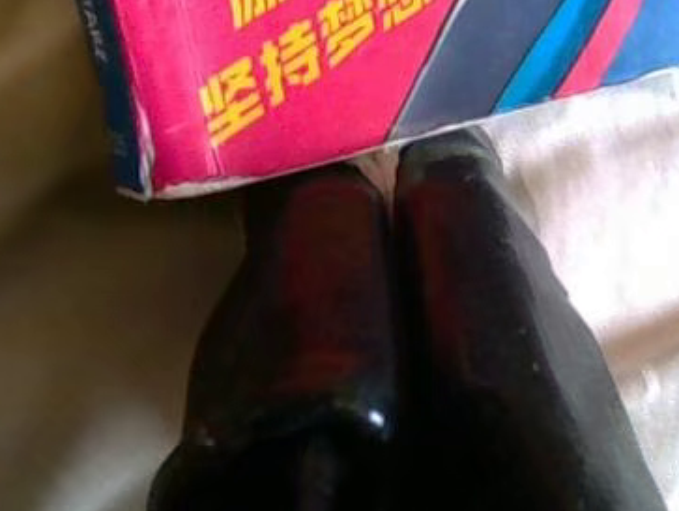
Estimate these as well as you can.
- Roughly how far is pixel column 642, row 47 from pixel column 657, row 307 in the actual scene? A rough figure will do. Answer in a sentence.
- The estimated distance from pixel column 657, row 307 to pixel column 642, row 47 is 4 centimeters.
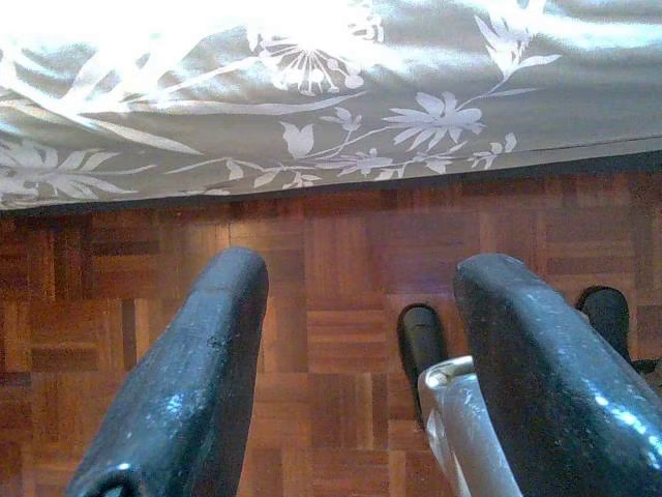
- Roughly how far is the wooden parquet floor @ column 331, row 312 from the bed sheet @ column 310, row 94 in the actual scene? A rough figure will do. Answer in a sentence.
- The estimated distance from the bed sheet @ column 310, row 94 to the wooden parquet floor @ column 331, row 312 is 44 centimeters.
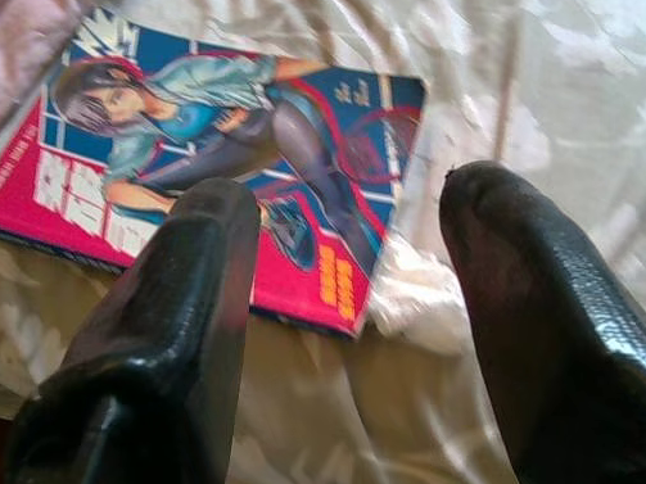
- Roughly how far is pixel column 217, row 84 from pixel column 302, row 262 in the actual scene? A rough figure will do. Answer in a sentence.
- The estimated distance from pixel column 302, row 262 to pixel column 217, row 84 is 12 centimeters.
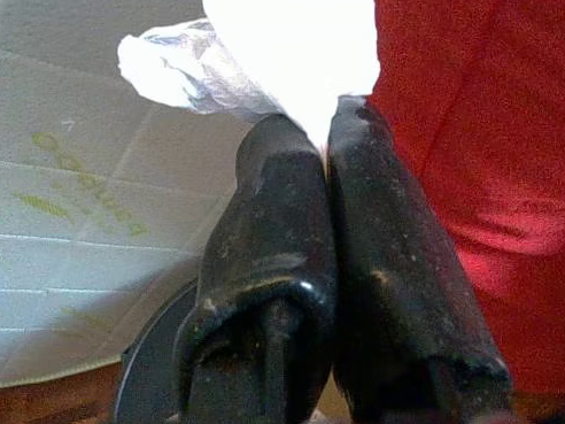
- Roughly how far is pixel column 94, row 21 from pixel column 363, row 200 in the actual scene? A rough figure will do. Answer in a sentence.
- The estimated distance from pixel column 363, row 200 to pixel column 94, row 21 is 26 centimeters.
